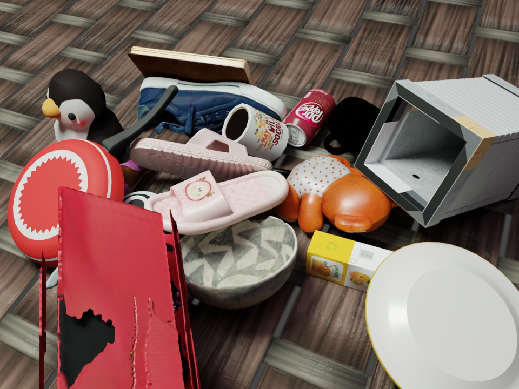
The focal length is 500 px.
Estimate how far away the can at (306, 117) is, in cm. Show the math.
Endpoints: (324, 90), (288, 144)
Physical size ≈ 12.1 cm
Apparent size = √((324 − 288)² + (144 − 90)²) = 65 px
Distance = focal length × physical size ÷ apparent size = 500 × 12.1 ÷ 65 = 93.1 cm
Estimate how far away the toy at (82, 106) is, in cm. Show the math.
Endpoints: (62, 70), (100, 143)
Physical size ≈ 14.8 cm
Apparent size = √((100 − 62)² + (143 − 70)²) = 82 px
Distance = focal length × physical size ÷ apparent size = 500 × 14.8 ÷ 82 = 90.2 cm
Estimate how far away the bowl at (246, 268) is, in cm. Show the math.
Endpoints: (182, 262), (295, 262)
Physical size ≈ 15.8 cm
Apparent size = 295 − 182 = 113 px
Distance = focal length × physical size ÷ apparent size = 500 × 15.8 ÷ 113 = 69.9 cm
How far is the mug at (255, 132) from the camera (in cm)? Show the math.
Endpoints: (226, 117), (286, 147)
Physical size ≈ 11.8 cm
Apparent size = √((286 − 226)² + (147 − 117)²) = 67 px
Distance = focal length × physical size ÷ apparent size = 500 × 11.8 ÷ 67 = 88.1 cm
